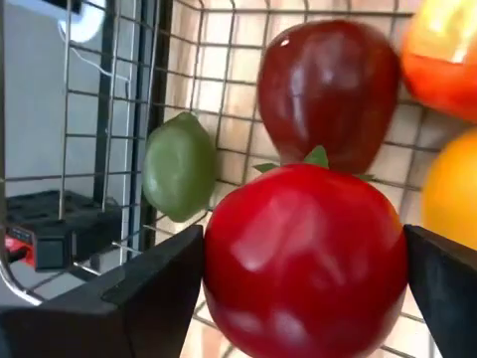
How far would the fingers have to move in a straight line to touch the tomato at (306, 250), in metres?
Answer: 0.027
